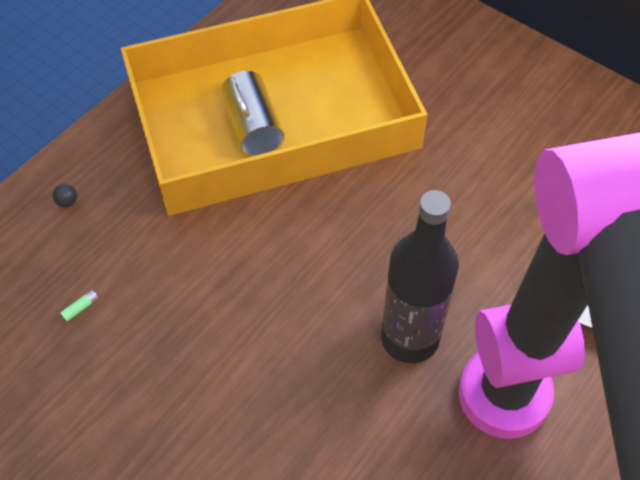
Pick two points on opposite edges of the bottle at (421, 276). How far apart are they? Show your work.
True span: about 7.4 cm
Opposite edges: (388, 272), (455, 280)
Apparent span = sqrt((455 - 388)^2 + (280 - 272)^2) = 67 px
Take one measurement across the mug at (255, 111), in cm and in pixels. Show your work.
True span: about 6.3 cm
Opposite edges: (231, 120), (272, 105)
Apparent span = sqrt((272 - 231)^2 + (120 - 105)^2) = 44 px
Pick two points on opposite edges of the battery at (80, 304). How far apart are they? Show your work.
True span: about 4.9 cm
Opposite edges: (63, 317), (95, 294)
Apparent span = sqrt((95 - 63)^2 + (317 - 294)^2) = 39 px
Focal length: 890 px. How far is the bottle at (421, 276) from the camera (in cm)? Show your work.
Distance = focal length * true span / apparent span = 890 * 7.4 / 67 = 98.3 cm
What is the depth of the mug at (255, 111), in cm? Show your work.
Distance = focal length * true span / apparent span = 890 * 6.3 / 44 = 127.4 cm
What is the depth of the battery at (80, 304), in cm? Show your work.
Distance = focal length * true span / apparent span = 890 * 4.9 / 39 = 111.8 cm
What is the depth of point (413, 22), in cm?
143.8
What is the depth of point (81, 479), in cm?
104.1
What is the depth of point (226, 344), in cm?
113.4
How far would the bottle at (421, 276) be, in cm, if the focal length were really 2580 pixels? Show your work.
Distance = focal length * true span / apparent span = 2580 * 7.4 / 67 = 285.0 cm
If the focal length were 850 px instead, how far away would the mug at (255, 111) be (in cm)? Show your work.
Distance = focal length * true span / apparent span = 850 * 6.3 / 44 = 121.7 cm
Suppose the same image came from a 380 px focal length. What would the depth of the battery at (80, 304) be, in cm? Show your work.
Distance = focal length * true span / apparent span = 380 * 4.9 / 39 = 47.7 cm
